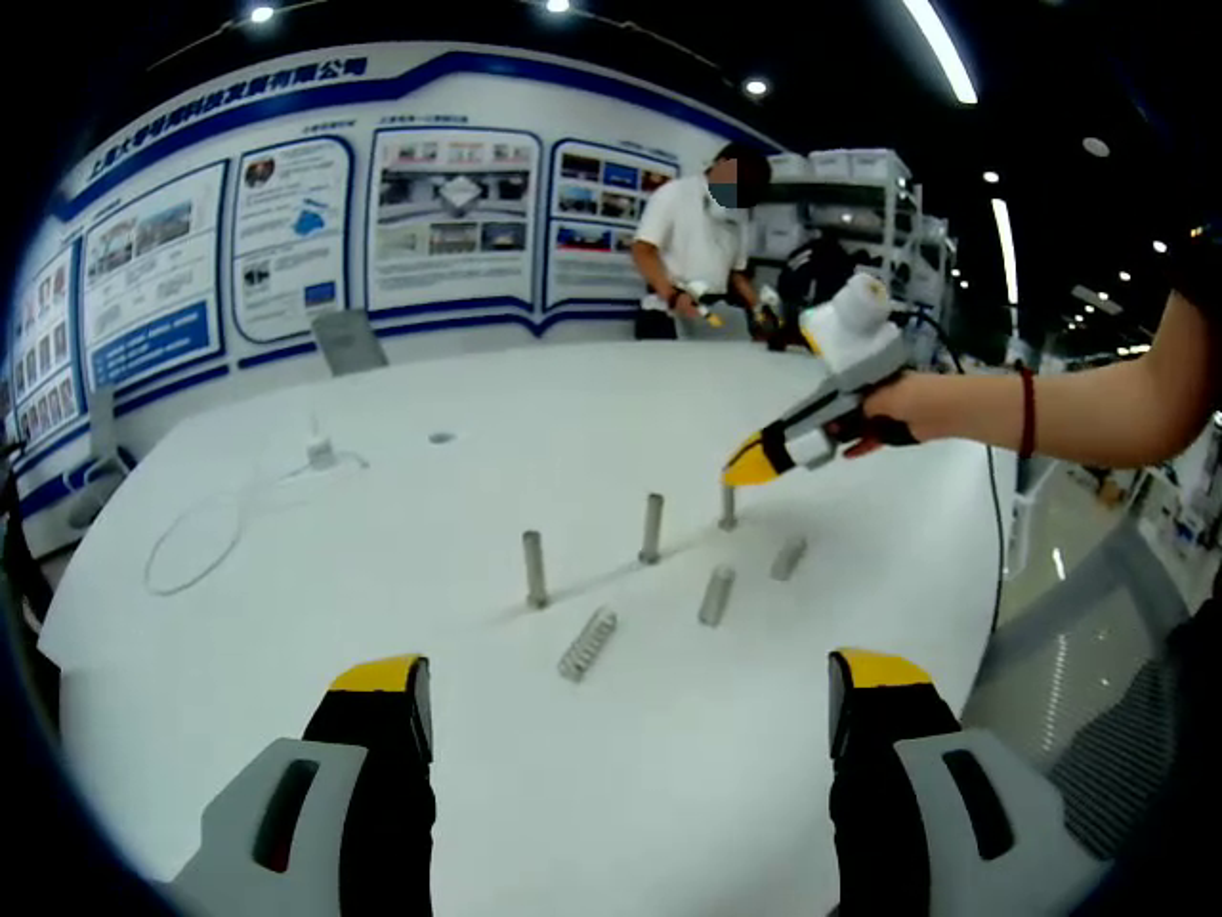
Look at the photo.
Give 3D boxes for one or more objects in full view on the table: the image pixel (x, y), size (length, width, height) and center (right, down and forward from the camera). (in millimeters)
metal cylinder post: [537, 597]; [13, 8, 58]; [-50, 76, 252] mm

